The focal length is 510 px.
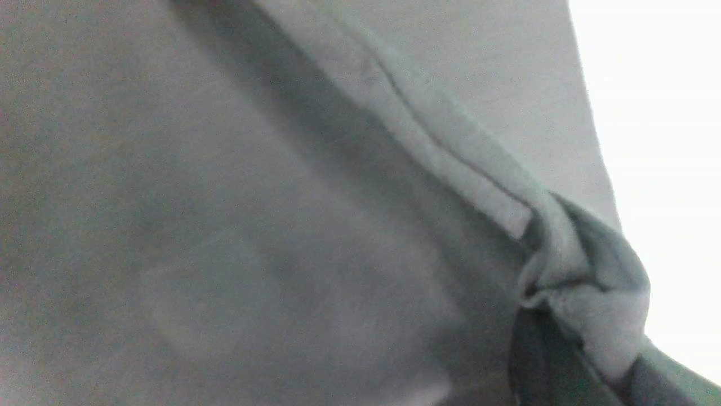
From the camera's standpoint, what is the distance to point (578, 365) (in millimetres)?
91

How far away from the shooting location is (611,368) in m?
0.093

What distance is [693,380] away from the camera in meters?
0.089

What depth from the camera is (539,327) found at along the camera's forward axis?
0.108 m

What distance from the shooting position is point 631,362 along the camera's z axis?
9.4 cm

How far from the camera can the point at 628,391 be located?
88 millimetres

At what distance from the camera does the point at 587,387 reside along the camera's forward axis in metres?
0.085

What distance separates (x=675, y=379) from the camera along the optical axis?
0.087m
